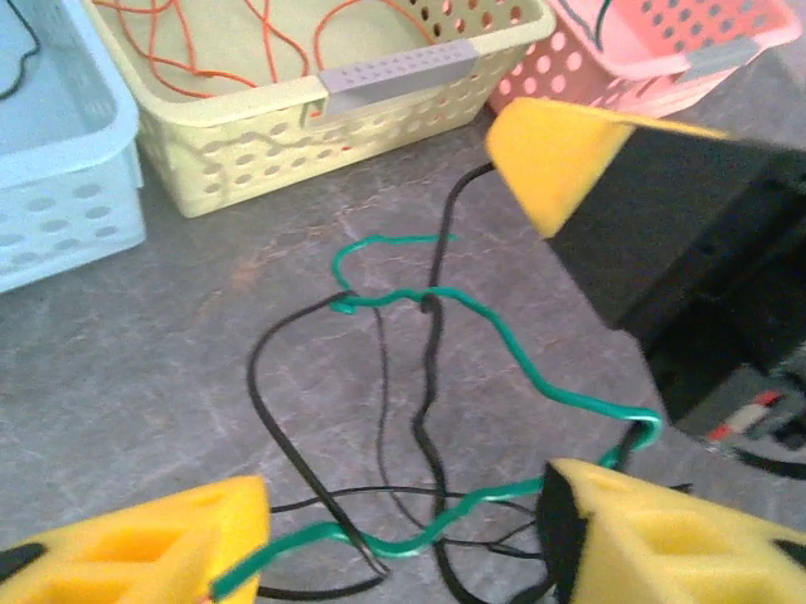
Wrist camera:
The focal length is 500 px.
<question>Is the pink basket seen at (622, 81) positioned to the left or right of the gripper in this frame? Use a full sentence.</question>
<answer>From the hand's current position, the pink basket seen at (622, 81) is to the right.</answer>
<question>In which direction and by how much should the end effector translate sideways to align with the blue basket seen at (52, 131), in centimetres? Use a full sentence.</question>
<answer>Seen from the wrist camera, the blue basket seen at (52, 131) is offset from the fingertips by 16.5cm to the left.</answer>
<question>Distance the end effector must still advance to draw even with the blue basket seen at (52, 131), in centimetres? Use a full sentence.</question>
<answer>To be level with the blue basket seen at (52, 131), the gripper must still advance 17.0cm.</answer>
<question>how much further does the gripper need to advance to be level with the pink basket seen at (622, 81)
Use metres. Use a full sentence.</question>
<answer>Along the gripper's pointing direction, the pink basket seen at (622, 81) lies ahead of the fingertips by 0.208m.</answer>
